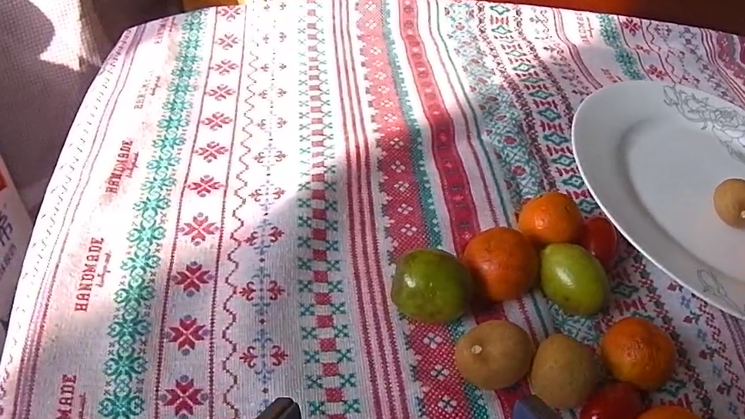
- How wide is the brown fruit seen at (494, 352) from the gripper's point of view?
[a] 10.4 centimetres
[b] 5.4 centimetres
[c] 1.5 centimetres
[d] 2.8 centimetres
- d
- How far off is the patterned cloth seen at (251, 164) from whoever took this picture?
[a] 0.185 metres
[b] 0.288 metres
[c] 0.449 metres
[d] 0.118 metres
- b
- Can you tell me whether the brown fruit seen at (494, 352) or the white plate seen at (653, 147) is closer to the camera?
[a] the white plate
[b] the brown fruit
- b
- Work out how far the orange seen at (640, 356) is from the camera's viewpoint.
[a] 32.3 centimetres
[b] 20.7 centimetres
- b
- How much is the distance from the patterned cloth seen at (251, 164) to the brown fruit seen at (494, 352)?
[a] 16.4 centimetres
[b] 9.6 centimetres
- a
